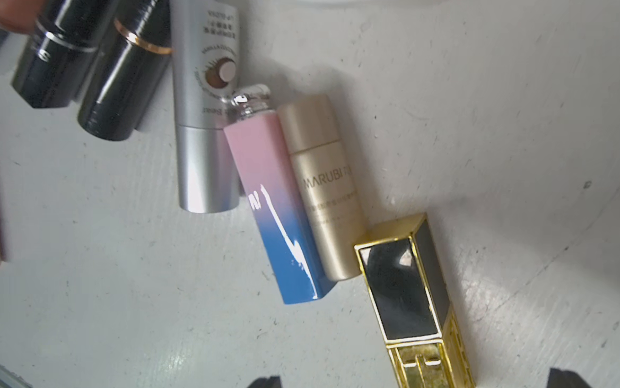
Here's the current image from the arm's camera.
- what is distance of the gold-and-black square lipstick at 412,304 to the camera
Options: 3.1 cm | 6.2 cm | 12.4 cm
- 12.4 cm
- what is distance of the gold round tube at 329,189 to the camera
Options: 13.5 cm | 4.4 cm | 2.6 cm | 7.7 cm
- 13.5 cm
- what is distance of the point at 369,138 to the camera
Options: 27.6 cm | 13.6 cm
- 13.6 cm
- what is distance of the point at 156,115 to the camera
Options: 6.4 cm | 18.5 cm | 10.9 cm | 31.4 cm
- 18.5 cm
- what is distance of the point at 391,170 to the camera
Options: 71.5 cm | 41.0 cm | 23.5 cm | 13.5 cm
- 13.5 cm
